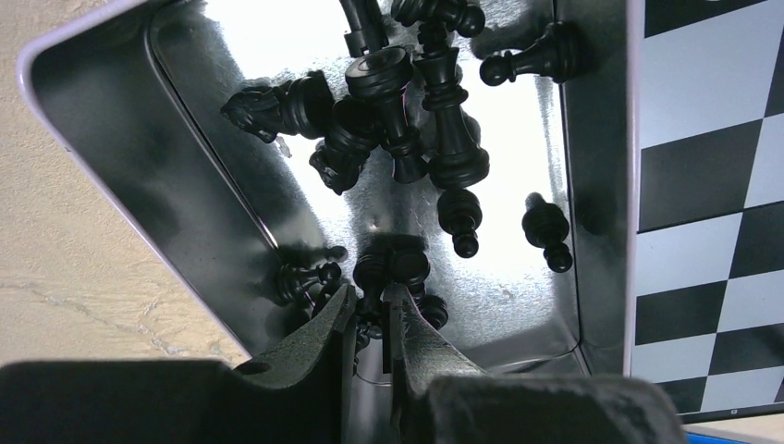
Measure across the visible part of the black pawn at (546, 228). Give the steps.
True span: about 2.8 cm
Edge pixels: (527, 199), (571, 266)
Apparent span = sqrt((571 - 527)^2 + (266 - 199)^2) = 80 px
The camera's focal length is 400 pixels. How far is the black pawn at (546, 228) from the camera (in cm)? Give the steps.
Distance from the camera = focal length * true span / apparent span = 400 * 2.8 / 80 = 14.0 cm
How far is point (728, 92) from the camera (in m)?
0.105
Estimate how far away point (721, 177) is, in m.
0.120
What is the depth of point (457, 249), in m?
0.130
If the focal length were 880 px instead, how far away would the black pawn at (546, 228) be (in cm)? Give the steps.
Distance from the camera = focal length * true span / apparent span = 880 * 2.8 / 80 = 30.8 cm
